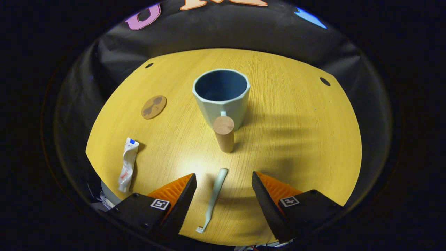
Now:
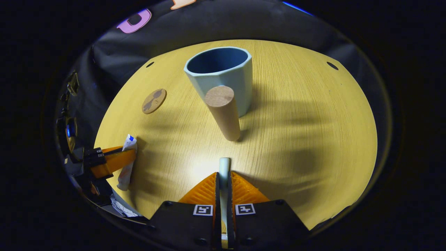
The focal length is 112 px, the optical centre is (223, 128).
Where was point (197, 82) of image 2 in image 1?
[204, 106]
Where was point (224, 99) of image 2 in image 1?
[227, 128]
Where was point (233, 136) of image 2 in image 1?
[228, 149]
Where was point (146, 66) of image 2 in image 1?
[145, 66]
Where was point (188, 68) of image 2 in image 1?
[195, 89]
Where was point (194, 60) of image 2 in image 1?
[201, 81]
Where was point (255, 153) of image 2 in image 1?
[244, 162]
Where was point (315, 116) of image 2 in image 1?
[297, 132]
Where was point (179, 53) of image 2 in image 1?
[179, 57]
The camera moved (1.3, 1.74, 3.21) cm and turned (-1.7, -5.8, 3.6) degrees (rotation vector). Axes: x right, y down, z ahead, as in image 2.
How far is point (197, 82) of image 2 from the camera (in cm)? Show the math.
In image 1: (204, 106)
Lens distortion: too large to triangulate
Depth ≈ 10.0 cm
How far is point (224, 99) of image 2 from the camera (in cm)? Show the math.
In image 1: (227, 128)
Lens distortion: too large to triangulate
Depth ≈ 7.1 cm
